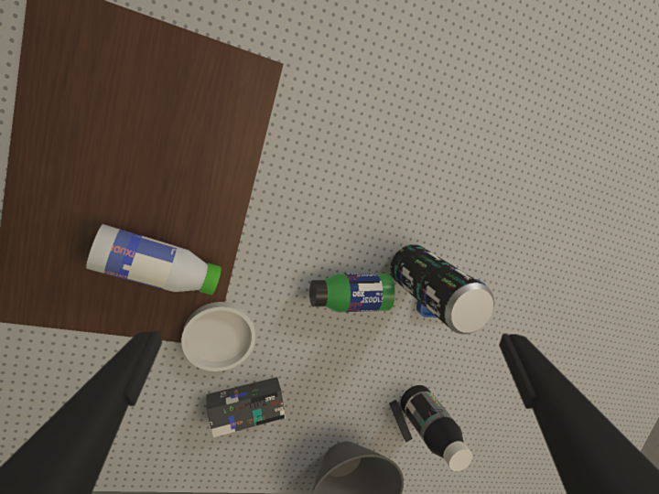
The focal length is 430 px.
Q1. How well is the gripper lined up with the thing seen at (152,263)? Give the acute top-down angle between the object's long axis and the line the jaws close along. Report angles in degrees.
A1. 24

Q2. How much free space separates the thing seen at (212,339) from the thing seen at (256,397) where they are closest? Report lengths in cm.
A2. 4

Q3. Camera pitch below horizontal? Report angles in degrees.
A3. 66

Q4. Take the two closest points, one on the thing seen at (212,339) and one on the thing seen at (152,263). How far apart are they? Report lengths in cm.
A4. 2

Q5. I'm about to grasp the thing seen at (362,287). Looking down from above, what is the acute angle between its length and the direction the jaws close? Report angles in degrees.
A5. 6

